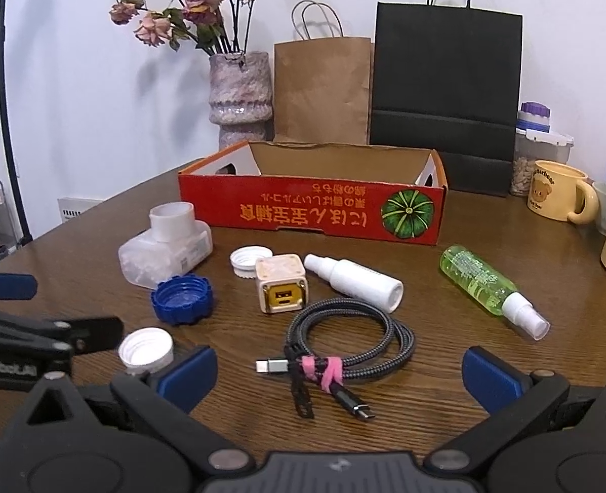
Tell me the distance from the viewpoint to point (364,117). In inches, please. around 26.6 in
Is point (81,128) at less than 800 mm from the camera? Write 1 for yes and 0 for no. 0
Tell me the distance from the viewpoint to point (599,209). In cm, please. around 42.8 cm
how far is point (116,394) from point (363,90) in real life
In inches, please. around 27.1 in
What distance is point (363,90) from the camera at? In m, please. around 0.661 m
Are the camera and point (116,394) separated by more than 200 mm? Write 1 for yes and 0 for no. 0
